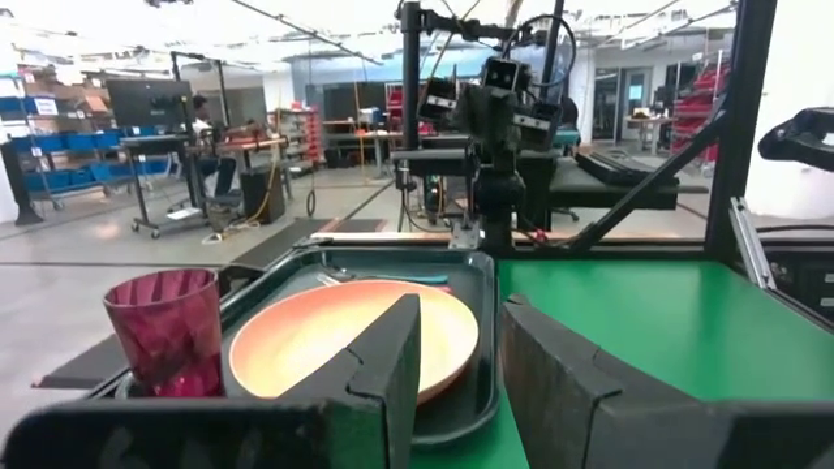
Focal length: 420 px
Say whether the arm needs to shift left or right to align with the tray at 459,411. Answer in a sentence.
The lateral correction needed for the tray at 459,411 is to the right.
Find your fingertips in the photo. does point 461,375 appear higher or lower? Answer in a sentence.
Point 461,375 is lower in the photo.
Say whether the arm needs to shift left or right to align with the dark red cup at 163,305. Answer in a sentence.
The lateral correction needed for the dark red cup at 163,305 is to the left.
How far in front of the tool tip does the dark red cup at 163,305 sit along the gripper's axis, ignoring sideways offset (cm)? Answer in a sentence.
In the gripper's forward direction, the gap from the tips to the dark red cup at 163,305 measures 18.8 cm.
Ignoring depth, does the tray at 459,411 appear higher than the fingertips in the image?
No.
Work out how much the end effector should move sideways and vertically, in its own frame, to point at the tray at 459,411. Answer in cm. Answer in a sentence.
Aligning the claw with the tray at 459,411 in the gripper's own frame takes 2.4 cm right and 22.3 cm down.
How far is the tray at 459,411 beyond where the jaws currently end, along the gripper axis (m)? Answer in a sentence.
The forward offset of the tray at 459,411 from the gripper's fingertips along the gripper's pointing direction is 0.211 m.
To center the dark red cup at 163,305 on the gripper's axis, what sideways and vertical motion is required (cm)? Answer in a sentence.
The alignment correction needed for the dark red cup at 163,305 in the tool frame is 20.9 cm left and 10.3 cm down.
